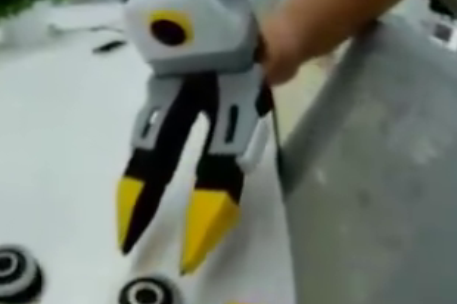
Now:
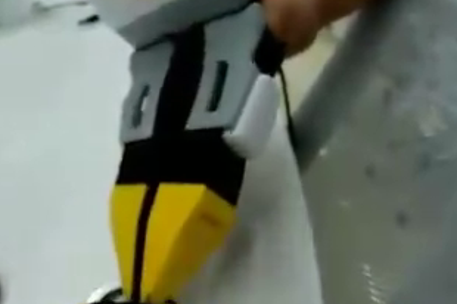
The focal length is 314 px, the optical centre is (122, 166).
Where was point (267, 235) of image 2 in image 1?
[253, 242]
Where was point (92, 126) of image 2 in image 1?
[112, 150]
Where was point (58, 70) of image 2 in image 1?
[78, 96]
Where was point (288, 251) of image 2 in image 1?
[269, 255]
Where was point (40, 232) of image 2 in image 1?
[74, 234]
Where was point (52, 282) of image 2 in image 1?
[86, 272]
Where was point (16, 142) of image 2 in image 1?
[47, 160]
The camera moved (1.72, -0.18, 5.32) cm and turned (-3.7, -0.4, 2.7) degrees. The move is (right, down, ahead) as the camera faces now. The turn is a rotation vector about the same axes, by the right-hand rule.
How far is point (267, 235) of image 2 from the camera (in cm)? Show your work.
In image 1: (253, 242)
Lens distortion: too large to triangulate
Depth by eye ~ 17.2 cm
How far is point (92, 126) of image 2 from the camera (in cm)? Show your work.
In image 1: (112, 150)
Lens distortion: small
With the camera's turn undone = (112, 150) rotated by (3.7, 0.4, -2.7) degrees = (113, 130)
Shift in x = 113 - 92 = 21 px
Pixels from centre = 113 - 122 = -9 px
Depth = (focal length * move right - pixels from centre * move ahead) / shift = (314 * 1.72 - (-9) * 5.32) / 21 = (540.08 - (-47.88)) / 21 = 587.96 / 21 = 28.0 cm
